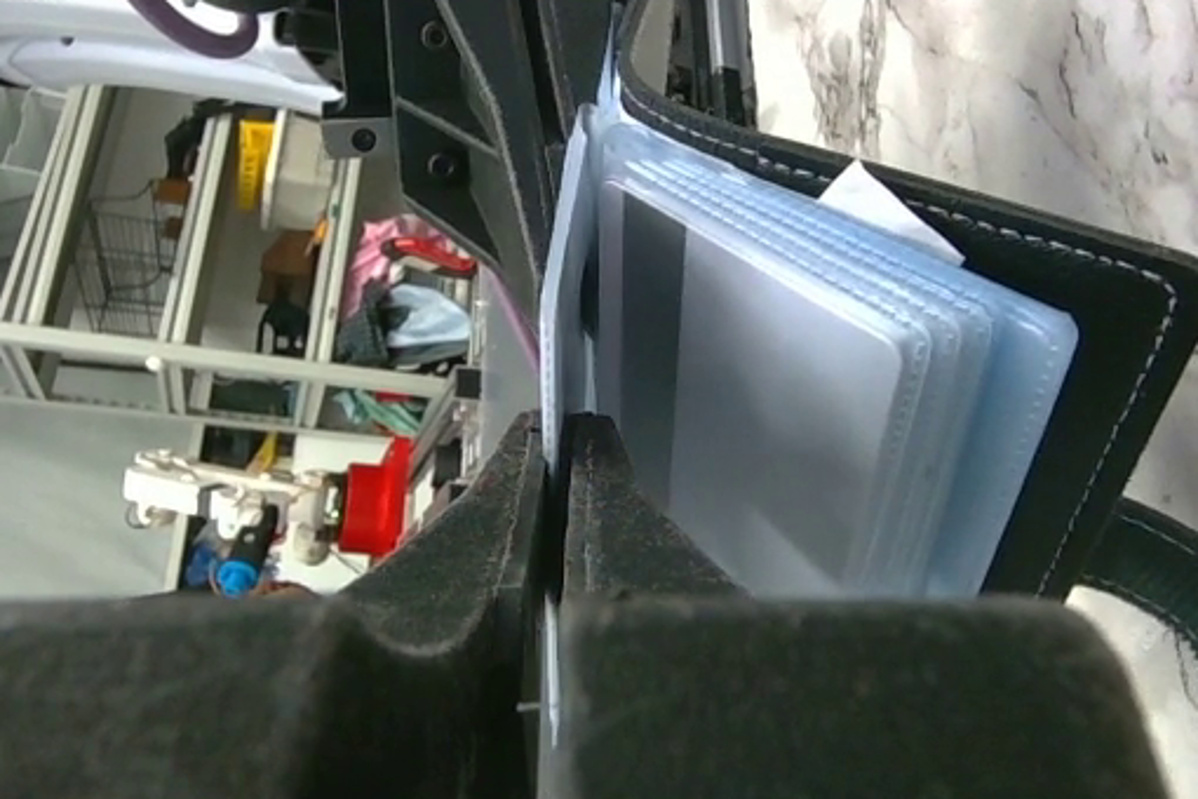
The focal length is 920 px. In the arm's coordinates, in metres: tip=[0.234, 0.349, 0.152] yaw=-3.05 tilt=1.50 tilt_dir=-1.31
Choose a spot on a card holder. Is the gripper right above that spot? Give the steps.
Card holder: at (1135, 297)
Spot straight below the gripper: (668, 443)
Error right in the image ≈ 0.066 m
Error up in the image ≈ -0.001 m
Image right, in the arm's axes = (cos(yaw), sin(yaw)) = (cos(-3.05), sin(-3.05)) = (-0.996, -0.091)
Image up, in the arm's axes = (-sin(yaw), cos(yaw)) = (0.091, -0.996)
Move = error right × image right + error up × image up = 0.066 × (-0.996, -0.091) + (-0.001) × (0.091, -0.996) = (-0.066, -0.005) m
Target = tip + move = (0.234, 0.349) + (-0.066, -0.005) = (0.168, 0.344) m
Distance to move = √((-0.066)² + (-0.005)²) = 0.066 m
Lined up (within 0.02 m)? 0.066 ≥ 0.02, so no
